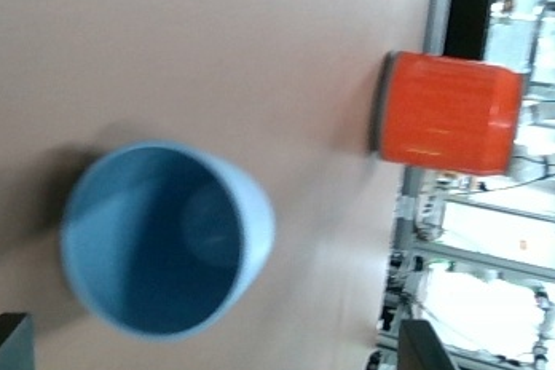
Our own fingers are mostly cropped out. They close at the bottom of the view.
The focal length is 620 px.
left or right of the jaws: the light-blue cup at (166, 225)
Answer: Left!
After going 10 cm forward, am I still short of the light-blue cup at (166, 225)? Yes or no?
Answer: Yes
